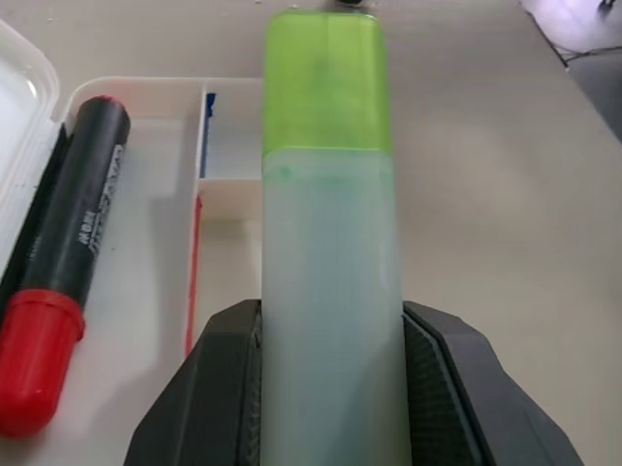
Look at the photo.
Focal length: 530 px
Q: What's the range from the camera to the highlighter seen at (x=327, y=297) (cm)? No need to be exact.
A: 9 cm
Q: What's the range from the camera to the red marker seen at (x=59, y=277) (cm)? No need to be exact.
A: 14 cm
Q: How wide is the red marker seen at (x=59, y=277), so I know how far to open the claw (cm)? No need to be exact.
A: 2 cm
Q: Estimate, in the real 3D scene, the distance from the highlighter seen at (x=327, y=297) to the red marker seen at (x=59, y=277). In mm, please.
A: 86 mm
